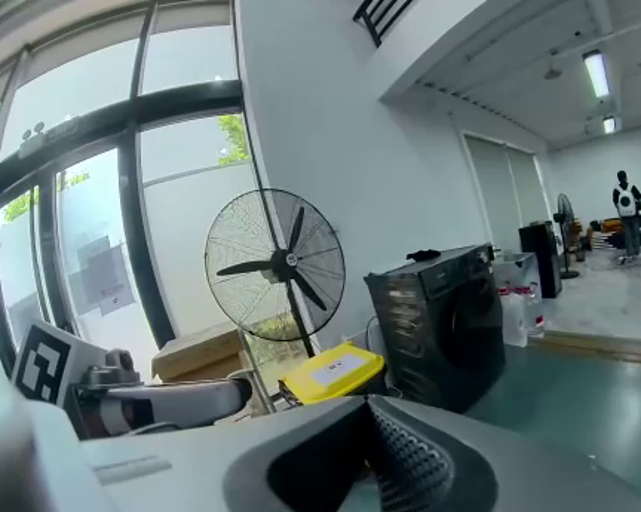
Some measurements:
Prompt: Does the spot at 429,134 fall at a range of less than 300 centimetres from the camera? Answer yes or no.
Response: Yes.

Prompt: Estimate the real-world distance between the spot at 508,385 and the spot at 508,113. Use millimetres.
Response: Somewhere around 4027 millimetres.

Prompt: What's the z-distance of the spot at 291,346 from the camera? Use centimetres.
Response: That's 150.3 centimetres.

